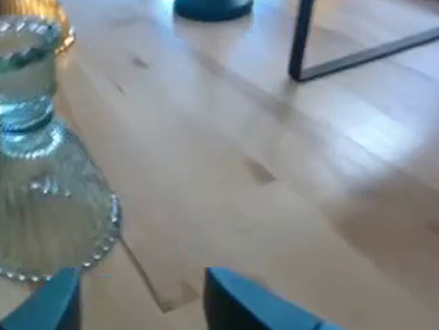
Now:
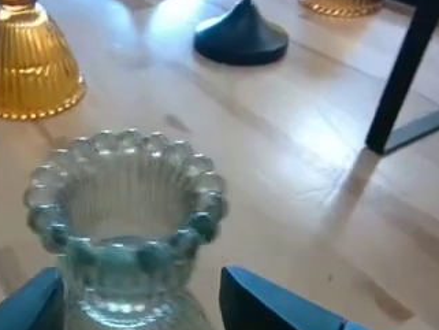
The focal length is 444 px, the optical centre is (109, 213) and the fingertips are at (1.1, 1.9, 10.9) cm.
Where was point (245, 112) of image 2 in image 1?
[201, 56]
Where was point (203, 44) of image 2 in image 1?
[179, 5]
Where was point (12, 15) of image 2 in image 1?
out of view
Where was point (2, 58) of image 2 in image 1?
[5, 12]
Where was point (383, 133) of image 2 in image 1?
[300, 64]
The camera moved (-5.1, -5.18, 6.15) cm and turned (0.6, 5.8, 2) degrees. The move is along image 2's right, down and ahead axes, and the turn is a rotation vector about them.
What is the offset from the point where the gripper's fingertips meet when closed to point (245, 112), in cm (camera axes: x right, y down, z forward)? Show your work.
Same point in image 1: (201, 56)
Lens distortion: small
Corrected for the turn = (201, 56) rotated by (-0.6, -5.8, -2) degrees = (149, 61)
Disparity in x = 149 - 245 = -96 px
Pixels from centre = 149 - 109 = 40 px
Depth = (focal length * move right - pixels from centre * move ahead) / disparity = (444 * (-5.1) - 40 * 6.15) / (-96) = (-2264.4 - 246) / (-96) = -2510.4 / (-96) = 26.2 cm
Right of the camera = (x - centre x) * depth / focal length = (245 - 109) * 26.2 / 444 = 8.0 cm
Down from the camera = (y - centre y) * depth / focal length = (112 - 213) * 26.2 / 444 = -6.0 cm
Offset = (right, down, depth) - fingertips = (8.0, -6.0, 26.2) - (1.1, 1.9, 10.9) = (6.9, -7.9, 15.3) cm
Between the fingers? no
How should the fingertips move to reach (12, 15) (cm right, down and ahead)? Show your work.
Same point in image 1: out of view, so can't triangulate
Estimated depth ≈ 25.2 cm
Right of the camera = (x - centre x) * depth / focal length = (12 - 109) * 25.2 / 444 = -5.5 cm
Down from the camera = (y - centre y) * depth / focal length = (15 - 213) * 25.2 / 444 = -11.2 cm
Offset = (right, down, depth) - fingertips = (-5.5, -11.2, 25.2) - (1.1, 1.9, 10.9) = (-6.6, -13.1, 14.3) cm
Between the fingers? no
